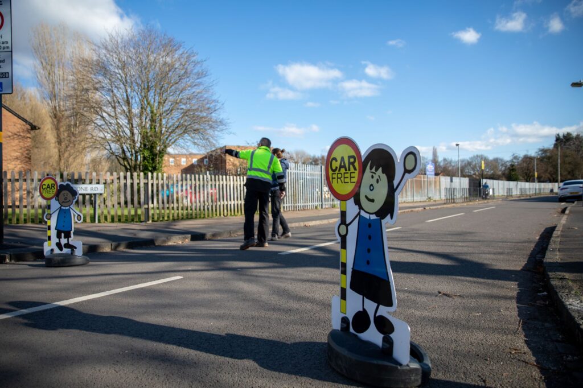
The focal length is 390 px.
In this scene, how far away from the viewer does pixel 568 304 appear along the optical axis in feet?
11.3

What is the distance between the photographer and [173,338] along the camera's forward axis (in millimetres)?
3100

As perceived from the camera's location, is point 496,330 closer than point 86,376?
No

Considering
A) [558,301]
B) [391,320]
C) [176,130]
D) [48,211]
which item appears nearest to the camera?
[391,320]

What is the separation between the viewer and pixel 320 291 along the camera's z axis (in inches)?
176

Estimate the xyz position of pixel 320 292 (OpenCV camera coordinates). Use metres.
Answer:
(0.34, 1.12, 4.45)

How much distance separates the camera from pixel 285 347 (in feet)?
9.61

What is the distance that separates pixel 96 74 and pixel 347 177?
23302 mm

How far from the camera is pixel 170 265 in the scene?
19.9ft

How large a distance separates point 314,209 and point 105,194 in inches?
439

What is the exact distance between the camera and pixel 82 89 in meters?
21.8

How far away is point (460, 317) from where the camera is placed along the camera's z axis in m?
3.61

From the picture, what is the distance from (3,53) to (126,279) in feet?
18.6

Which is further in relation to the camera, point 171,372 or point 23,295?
point 23,295

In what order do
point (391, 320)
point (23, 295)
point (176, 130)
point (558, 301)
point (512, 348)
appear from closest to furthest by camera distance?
point (391, 320), point (512, 348), point (558, 301), point (23, 295), point (176, 130)

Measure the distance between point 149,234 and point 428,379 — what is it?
8.38m

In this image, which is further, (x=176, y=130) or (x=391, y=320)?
(x=176, y=130)

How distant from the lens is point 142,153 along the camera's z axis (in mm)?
22734

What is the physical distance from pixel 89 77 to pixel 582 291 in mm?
24199

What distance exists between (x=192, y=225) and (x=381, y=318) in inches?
405

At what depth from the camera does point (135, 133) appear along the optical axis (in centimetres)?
2275

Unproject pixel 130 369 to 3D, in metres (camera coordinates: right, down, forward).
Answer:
(-1.07, 1.17, 2.59)

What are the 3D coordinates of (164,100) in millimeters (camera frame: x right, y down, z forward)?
(-7409, -5444, 22719)
